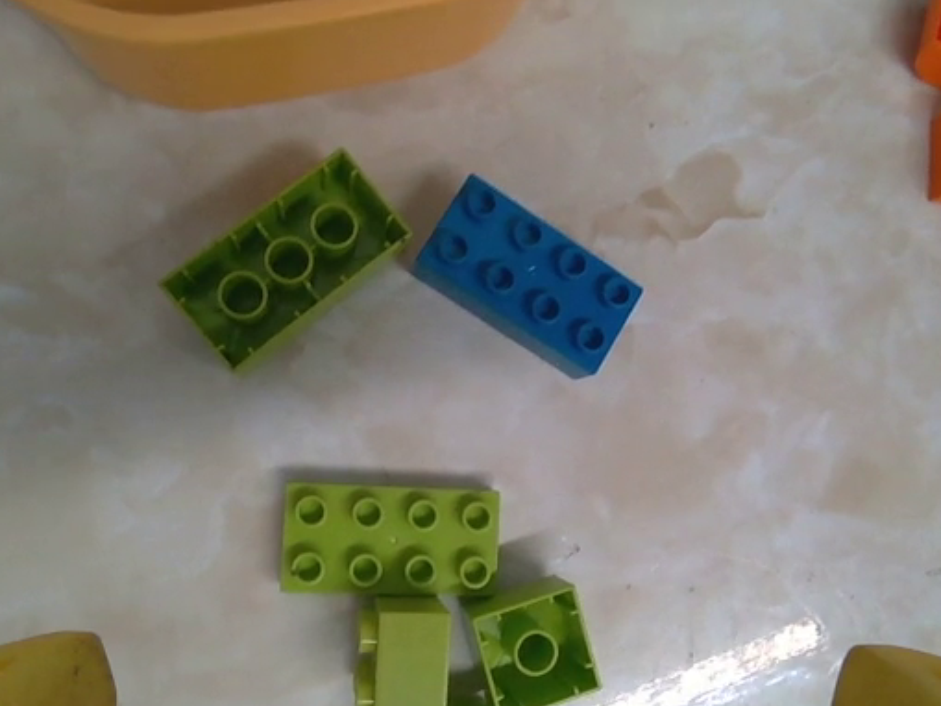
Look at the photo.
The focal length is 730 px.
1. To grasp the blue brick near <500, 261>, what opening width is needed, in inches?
Probably around 1.3 inches.
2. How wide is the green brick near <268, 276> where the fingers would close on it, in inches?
About 1.3 inches.
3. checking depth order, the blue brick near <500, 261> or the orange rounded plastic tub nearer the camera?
The orange rounded plastic tub sits closer.
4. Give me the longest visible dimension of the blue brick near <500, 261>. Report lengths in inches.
around 2.5 inches
